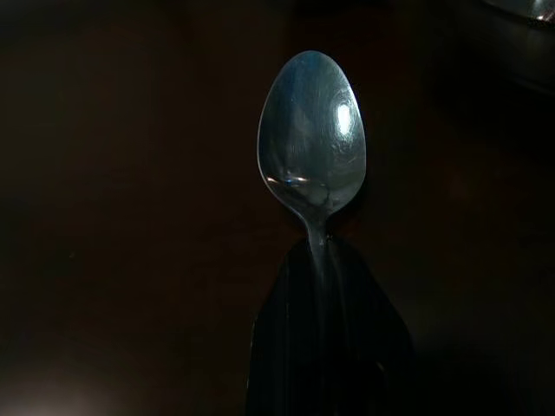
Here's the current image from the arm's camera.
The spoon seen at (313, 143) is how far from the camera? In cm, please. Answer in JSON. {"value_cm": 11.6}
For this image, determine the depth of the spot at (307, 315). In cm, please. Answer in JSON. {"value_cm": 7.3}
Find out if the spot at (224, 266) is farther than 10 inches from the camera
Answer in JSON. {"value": false}
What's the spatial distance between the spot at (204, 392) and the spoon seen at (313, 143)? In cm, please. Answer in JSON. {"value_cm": 8.2}
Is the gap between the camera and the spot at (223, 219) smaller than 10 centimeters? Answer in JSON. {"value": false}
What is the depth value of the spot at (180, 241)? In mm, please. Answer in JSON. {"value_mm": 129}
